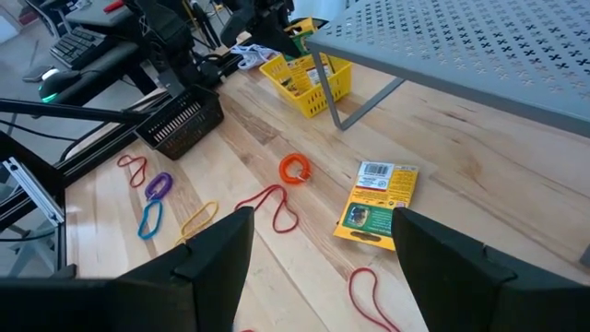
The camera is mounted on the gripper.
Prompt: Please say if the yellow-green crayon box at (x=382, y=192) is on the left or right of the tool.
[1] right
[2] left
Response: 1

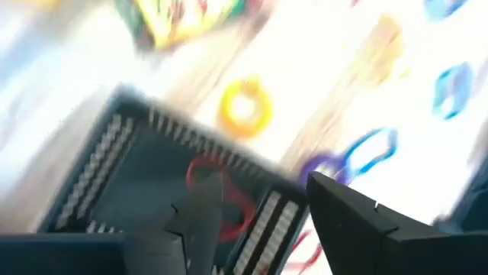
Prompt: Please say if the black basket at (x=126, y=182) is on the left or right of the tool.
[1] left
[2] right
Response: 1

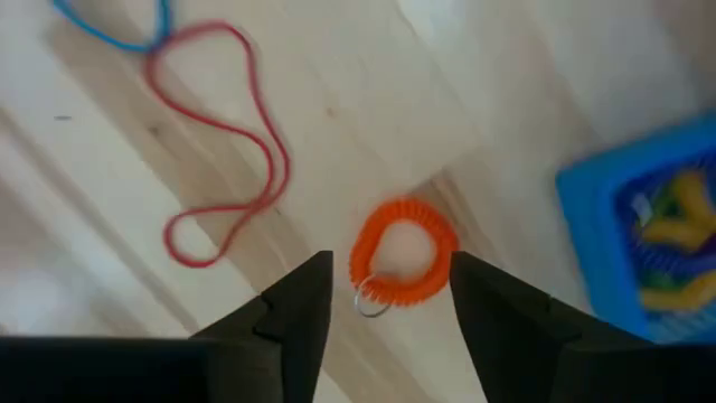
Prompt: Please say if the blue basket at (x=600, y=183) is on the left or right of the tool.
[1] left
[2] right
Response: 2

